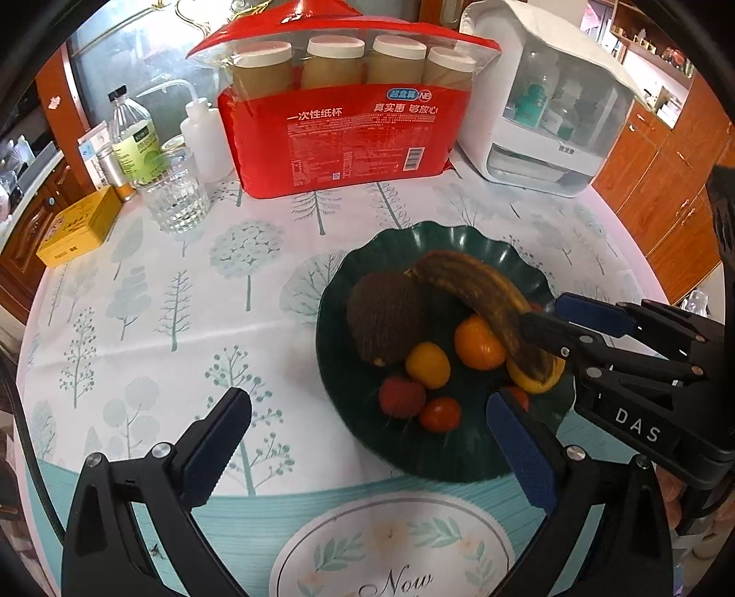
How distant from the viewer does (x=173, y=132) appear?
0.980 feet

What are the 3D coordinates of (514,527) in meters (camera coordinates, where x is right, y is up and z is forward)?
(0.127, -0.185, 0.163)

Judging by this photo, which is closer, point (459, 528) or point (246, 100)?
point (459, 528)

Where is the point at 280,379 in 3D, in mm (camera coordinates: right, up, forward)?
(-69, -56, 218)

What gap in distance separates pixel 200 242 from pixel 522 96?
0.526 meters

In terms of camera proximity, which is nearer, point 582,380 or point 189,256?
point 582,380

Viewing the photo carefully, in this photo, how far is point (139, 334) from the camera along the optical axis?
22.3 cm

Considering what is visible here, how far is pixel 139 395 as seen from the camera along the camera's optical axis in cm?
19.5

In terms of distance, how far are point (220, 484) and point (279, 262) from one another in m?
0.215

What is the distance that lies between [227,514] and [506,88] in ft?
1.706

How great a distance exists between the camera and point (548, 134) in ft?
0.885

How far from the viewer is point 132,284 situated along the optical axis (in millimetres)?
250

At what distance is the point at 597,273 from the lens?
305 mm

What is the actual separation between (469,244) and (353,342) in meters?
0.165

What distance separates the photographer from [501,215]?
1.100 feet

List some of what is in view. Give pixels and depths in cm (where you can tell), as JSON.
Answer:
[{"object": "white countertop appliance", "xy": [546, 115], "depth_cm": 27.2}, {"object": "round table", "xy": [275, 321], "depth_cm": 24.2}, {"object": "drinking glass", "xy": [177, 193]}, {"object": "bottle", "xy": [133, 137]}]

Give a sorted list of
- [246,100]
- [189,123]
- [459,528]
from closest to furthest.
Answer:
[459,528] → [246,100] → [189,123]

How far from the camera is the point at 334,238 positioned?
0.964 feet
